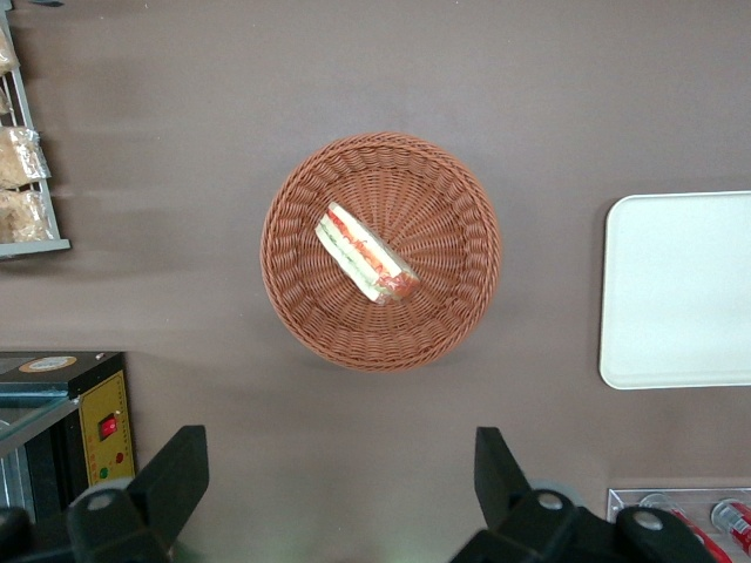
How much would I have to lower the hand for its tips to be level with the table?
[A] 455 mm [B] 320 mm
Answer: A
